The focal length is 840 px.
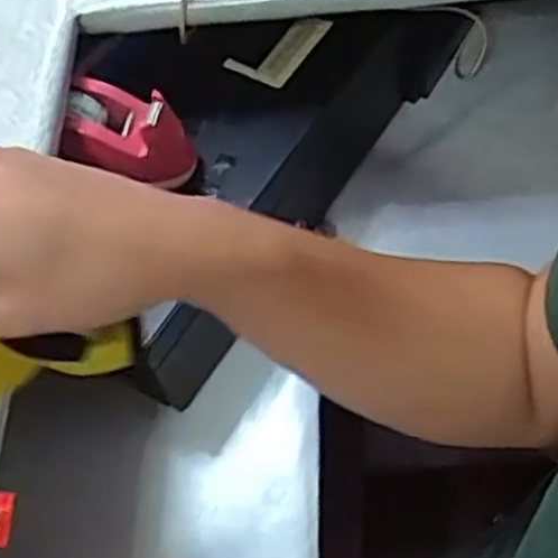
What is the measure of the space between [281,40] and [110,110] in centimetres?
14.7

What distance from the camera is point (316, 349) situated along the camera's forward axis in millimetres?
371

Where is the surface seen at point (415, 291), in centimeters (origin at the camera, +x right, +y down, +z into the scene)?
(6.4, 0.6, 39.1)

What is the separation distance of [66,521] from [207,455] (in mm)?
106

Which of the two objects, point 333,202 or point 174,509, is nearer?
point 174,509

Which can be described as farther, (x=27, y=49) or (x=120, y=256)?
(x=27, y=49)

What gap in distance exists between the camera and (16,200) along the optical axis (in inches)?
12.04

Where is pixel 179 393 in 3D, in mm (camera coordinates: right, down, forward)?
(-72, 85, 630)

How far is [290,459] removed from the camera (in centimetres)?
60.2

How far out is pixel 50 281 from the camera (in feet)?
1.014

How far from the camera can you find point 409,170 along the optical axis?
0.710 meters

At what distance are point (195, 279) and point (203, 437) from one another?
318mm

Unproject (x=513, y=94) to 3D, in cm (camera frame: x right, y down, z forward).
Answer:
(21.0, -16.5, 73.5)

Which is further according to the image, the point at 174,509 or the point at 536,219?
the point at 536,219

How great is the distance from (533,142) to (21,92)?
1.361 ft

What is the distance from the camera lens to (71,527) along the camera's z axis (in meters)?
0.607

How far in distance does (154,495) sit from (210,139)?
0.860 ft

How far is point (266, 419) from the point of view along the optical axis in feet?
2.005

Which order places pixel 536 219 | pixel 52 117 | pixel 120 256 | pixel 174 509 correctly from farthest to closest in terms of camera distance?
pixel 536 219 → pixel 174 509 → pixel 52 117 → pixel 120 256

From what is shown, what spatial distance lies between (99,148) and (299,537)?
296 millimetres

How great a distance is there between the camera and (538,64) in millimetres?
742

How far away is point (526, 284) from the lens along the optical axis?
0.417 meters

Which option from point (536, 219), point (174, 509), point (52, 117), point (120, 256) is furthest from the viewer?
point (536, 219)
